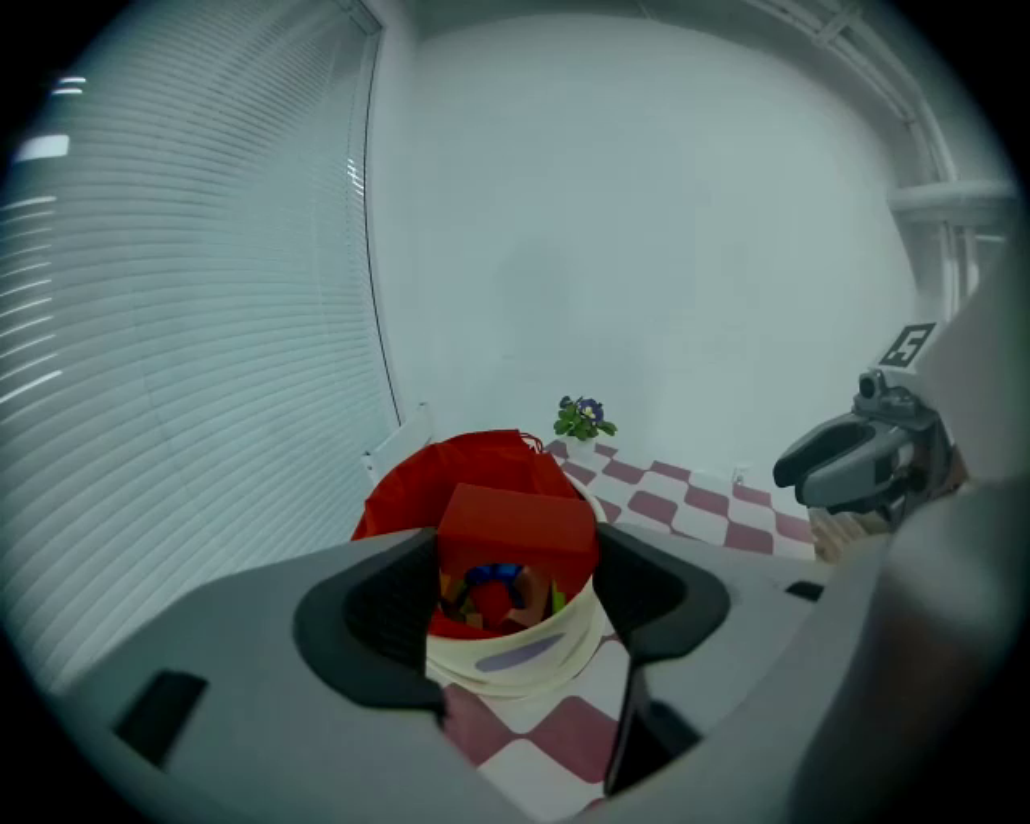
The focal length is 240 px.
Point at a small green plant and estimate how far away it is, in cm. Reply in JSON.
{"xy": [581, 419], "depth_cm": 49.6}
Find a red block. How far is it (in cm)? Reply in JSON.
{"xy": [544, 533], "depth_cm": 8.2}
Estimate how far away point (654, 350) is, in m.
0.73
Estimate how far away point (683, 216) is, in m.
0.55
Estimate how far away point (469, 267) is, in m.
0.76
